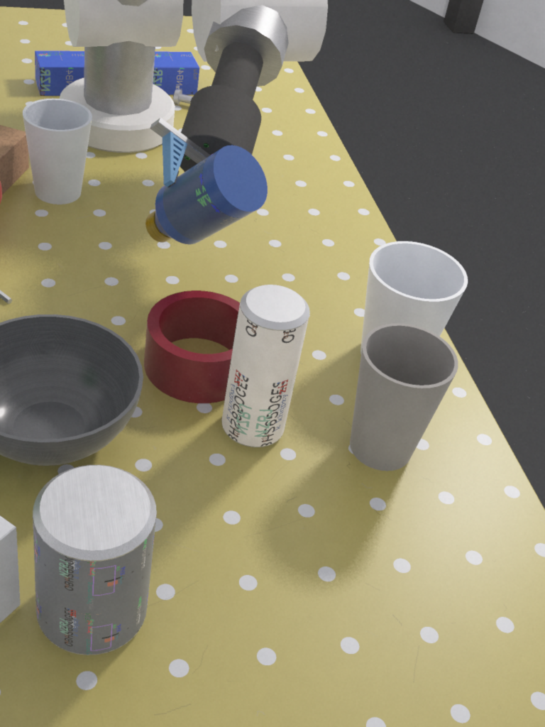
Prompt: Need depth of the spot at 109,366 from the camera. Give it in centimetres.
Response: 77.9 centimetres

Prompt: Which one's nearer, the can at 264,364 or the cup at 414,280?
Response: the can

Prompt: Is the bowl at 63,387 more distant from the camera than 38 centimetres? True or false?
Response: true

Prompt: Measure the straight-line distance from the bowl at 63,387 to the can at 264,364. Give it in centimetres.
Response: 18.4 centimetres

